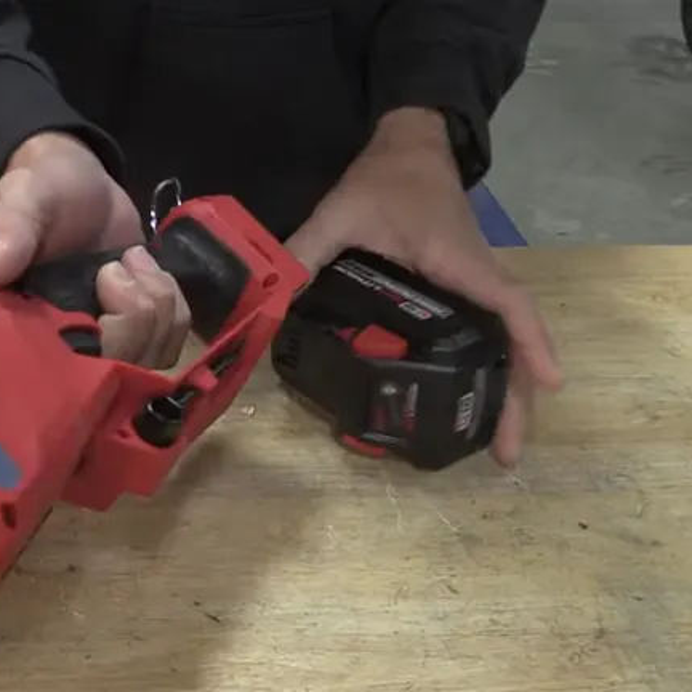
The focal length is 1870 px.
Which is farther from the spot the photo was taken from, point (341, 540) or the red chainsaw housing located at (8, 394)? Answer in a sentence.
Between point (341, 540) and the red chainsaw housing located at (8, 394), the object deeper in the scene is point (341, 540).
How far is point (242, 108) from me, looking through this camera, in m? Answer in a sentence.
Along the camera's viewing axis, point (242, 108) is 1.21 metres out.
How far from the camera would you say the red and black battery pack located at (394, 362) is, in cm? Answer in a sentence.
The depth of the red and black battery pack located at (394, 362) is 99 centimetres.
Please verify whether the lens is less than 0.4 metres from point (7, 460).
no
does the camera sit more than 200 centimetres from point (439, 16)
no
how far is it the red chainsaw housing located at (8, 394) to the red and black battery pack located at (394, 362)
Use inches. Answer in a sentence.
The red chainsaw housing located at (8, 394) and the red and black battery pack located at (394, 362) sit about 10 inches from each other.
